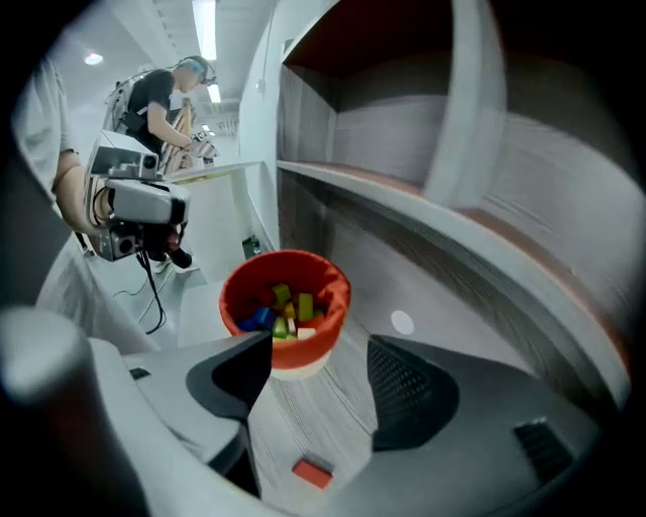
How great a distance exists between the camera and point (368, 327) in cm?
34.4

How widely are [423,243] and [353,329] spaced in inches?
10.76

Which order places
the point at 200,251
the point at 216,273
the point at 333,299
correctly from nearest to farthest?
the point at 333,299 → the point at 200,251 → the point at 216,273

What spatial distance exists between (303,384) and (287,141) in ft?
1.587

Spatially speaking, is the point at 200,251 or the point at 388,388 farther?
the point at 200,251

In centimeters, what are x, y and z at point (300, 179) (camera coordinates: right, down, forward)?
(-5.0, -17.3, 31.6)

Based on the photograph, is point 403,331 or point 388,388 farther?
point 403,331

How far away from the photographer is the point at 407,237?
20.9 centimetres

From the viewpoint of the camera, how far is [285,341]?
0.143 metres

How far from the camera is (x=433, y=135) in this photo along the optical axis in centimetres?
13.1

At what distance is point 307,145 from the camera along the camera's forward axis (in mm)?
280

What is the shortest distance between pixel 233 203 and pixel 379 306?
2.591 feet

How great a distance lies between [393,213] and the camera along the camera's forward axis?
0.706 feet

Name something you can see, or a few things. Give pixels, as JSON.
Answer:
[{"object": "bench", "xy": [303, 409]}]

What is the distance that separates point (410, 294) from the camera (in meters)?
0.227

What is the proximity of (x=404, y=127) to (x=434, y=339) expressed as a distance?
325 millimetres

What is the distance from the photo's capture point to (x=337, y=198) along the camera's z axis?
338mm

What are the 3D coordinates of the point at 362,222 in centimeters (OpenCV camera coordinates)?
(7.8, -6.6, 28.8)
